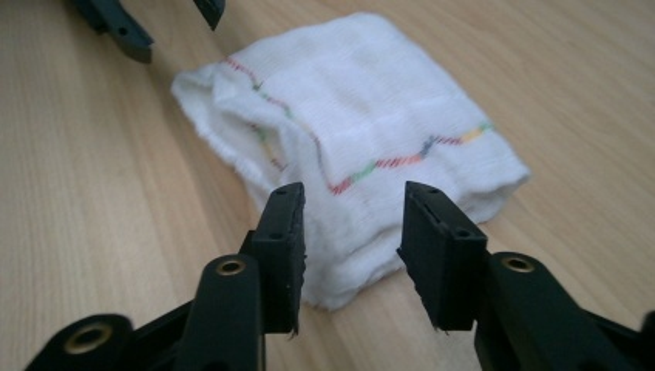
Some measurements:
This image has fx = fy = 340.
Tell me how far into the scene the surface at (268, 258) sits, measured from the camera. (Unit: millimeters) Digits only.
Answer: 72
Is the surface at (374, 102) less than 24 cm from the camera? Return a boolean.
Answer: true
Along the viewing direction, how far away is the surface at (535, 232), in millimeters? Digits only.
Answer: 173
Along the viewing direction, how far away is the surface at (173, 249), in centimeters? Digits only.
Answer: 14.9
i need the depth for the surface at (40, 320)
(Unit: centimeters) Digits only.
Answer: 12.9
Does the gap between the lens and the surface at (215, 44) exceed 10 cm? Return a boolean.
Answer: true
